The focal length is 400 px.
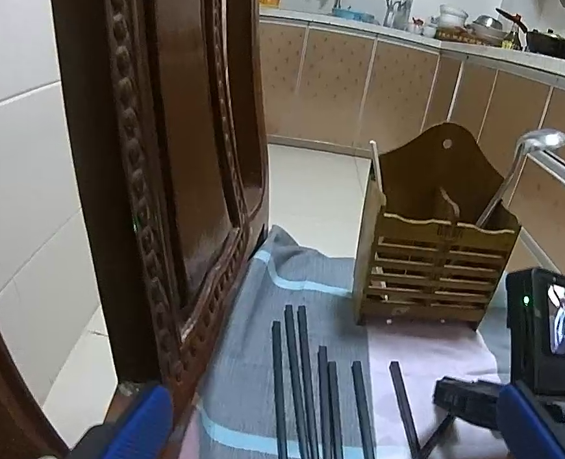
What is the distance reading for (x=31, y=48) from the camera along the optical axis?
53.9 centimetres

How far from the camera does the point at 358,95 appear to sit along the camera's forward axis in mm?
2190

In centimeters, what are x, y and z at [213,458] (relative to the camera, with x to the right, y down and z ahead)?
(-5.4, 16.0, 24.7)

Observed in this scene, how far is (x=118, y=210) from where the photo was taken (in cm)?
17.1

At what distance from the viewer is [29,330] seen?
0.644m

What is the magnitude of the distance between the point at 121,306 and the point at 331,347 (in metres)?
0.233

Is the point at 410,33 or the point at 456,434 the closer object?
the point at 456,434

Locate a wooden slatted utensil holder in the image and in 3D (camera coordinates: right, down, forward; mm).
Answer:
[434,260], at (140, 28, 351)

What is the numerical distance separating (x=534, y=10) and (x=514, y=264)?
68.90 inches

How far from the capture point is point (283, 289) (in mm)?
437

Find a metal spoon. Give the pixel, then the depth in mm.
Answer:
[541, 143], 344 mm

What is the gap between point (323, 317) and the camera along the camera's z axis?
40.2 centimetres

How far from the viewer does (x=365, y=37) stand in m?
2.024

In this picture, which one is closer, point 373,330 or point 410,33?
point 373,330

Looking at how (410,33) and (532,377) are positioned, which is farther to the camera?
(410,33)

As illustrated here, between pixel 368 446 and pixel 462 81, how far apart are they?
1.816 metres

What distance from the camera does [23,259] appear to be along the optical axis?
2.055 feet

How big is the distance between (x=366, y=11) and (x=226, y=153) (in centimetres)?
252.3

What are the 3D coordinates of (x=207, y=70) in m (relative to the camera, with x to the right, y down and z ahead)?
(-0.056, -0.115, 0.269)
